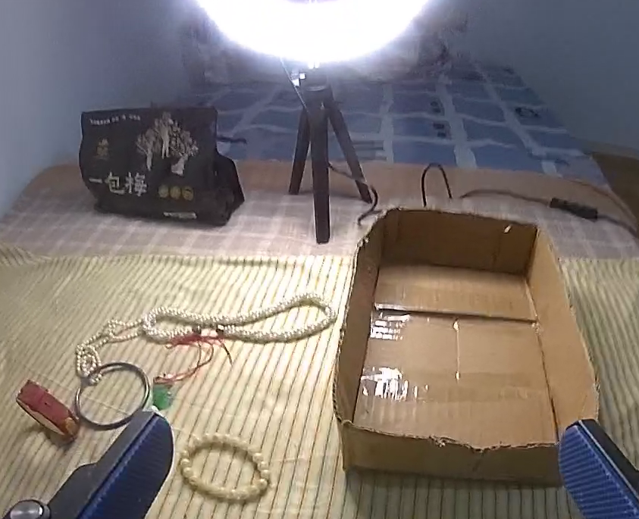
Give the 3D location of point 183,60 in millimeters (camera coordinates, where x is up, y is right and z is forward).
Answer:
(578, -406, 1235)

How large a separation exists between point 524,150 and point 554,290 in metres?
0.53

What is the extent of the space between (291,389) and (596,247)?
409 mm

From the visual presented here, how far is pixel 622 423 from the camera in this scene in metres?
0.30

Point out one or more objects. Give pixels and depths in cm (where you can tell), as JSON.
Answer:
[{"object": "open cardboard box", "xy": [461, 344], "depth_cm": 38.5}, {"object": "bead bracelet", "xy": [226, 469]}, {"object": "long pearl necklace", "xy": [237, 321]}, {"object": "small green pendant", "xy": [163, 397], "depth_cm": 36.0}, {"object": "metal hoop", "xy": [114, 395]}]

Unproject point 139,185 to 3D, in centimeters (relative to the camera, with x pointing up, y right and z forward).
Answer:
(10.0, -24.2, 58.5)

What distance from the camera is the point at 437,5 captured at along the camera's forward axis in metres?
1.07

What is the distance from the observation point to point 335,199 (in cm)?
62.7

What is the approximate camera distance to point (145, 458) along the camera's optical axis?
0.09 metres

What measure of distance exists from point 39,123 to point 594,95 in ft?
6.13

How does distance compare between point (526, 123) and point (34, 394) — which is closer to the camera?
point (34, 394)

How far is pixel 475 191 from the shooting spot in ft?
2.08

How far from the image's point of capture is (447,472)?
0.875 feet

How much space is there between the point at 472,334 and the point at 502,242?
0.373 feet

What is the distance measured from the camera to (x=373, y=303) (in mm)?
431

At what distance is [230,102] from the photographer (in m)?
1.09

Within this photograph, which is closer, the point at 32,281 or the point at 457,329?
the point at 457,329

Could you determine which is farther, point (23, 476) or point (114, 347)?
point (114, 347)
